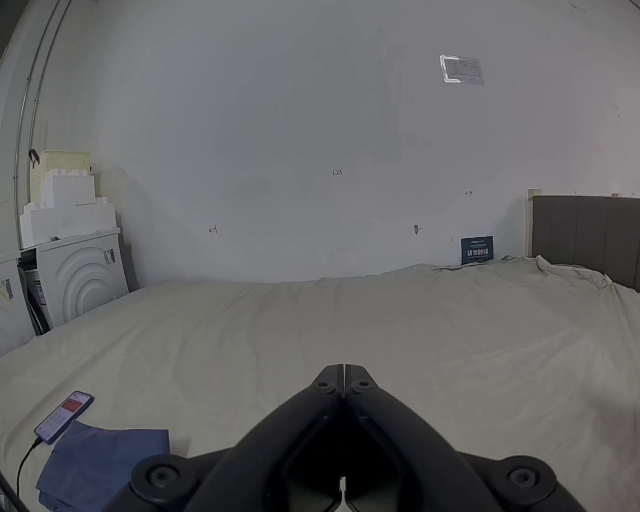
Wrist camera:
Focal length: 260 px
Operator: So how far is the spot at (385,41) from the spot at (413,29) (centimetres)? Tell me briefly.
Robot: Approximately 17.4 cm.
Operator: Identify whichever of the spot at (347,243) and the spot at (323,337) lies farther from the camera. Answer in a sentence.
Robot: The spot at (347,243) is the farther one.
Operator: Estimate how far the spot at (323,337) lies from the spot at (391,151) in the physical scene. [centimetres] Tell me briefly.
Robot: About 87.4 cm.
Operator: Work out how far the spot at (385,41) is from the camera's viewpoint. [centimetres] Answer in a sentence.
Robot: Its depth is about 97.4 cm.
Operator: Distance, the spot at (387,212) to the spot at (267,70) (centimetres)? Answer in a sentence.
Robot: The distance is about 92.2 cm.
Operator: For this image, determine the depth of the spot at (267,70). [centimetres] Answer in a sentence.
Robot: It's roughly 107.8 cm from the lens.
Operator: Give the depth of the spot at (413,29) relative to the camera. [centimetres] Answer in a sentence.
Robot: I'd say 93.6 cm.
